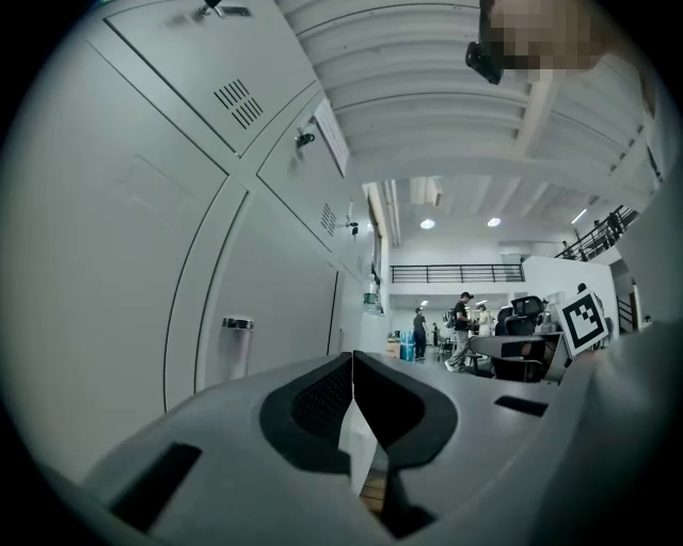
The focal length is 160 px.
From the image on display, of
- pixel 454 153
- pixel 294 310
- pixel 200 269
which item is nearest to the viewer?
pixel 200 269

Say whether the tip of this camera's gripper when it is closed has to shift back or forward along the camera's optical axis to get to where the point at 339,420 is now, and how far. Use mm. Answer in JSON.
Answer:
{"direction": "back", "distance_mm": 29}

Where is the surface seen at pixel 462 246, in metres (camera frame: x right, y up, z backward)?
(4.368, 0.995, -5.235)

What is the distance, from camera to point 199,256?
12.1 centimetres

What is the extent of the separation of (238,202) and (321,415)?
213mm

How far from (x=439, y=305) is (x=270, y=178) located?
6.067m

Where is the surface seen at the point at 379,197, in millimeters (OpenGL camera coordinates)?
(988, 2225, -4433)

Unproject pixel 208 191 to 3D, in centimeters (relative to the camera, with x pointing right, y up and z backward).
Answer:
(-13.8, 8.3, -12.3)

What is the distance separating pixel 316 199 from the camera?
0.326 metres

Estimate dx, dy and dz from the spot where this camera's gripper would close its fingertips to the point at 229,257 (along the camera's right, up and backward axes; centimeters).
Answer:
(-13.3, 7.1, -4.3)

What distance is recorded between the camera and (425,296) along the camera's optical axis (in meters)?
5.371

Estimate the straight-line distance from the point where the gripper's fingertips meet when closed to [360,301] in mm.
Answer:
535

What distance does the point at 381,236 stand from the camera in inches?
237.38

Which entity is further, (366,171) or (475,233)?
(475,233)

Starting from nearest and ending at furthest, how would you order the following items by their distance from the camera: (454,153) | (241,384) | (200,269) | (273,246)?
(241,384)
(200,269)
(273,246)
(454,153)

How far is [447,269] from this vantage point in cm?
533.6

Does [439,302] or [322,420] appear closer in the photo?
[322,420]

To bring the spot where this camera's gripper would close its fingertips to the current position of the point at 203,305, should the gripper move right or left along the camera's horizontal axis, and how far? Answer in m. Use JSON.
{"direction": "left", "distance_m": 0.145}

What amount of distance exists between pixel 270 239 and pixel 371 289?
72.2 centimetres

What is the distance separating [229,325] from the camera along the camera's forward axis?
5.85 inches

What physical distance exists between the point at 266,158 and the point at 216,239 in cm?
14.2

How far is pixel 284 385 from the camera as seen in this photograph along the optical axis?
2.52 inches

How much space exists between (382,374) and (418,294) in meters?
6.007

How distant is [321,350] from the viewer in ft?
1.096

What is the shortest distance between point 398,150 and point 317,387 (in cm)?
185.3

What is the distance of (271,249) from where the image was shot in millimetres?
212

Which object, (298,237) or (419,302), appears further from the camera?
(419,302)
